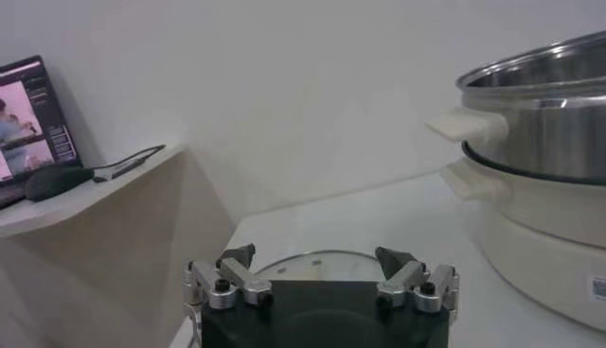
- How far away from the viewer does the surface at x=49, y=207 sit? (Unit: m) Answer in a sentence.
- The surface at x=49, y=207 appears at a camera distance of 0.419 m.
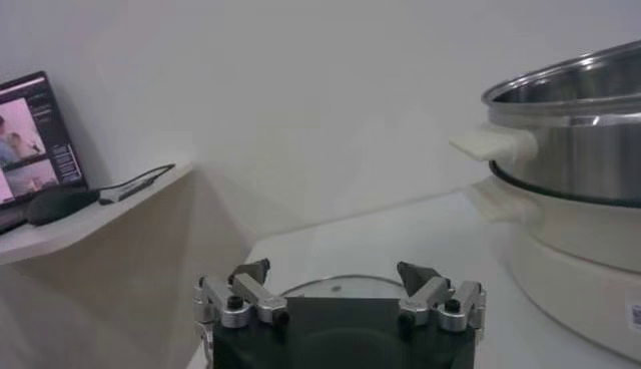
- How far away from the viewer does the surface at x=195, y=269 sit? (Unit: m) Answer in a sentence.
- The surface at x=195, y=269 appears at a camera distance of 0.781 m.
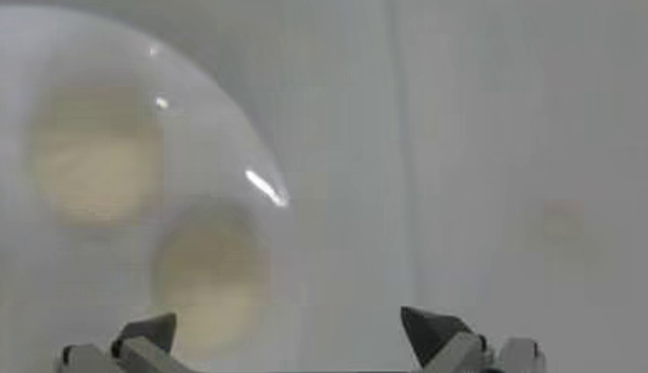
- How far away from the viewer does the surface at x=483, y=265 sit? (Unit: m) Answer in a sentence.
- The surface at x=483, y=265 appears at a camera distance of 0.508 m.
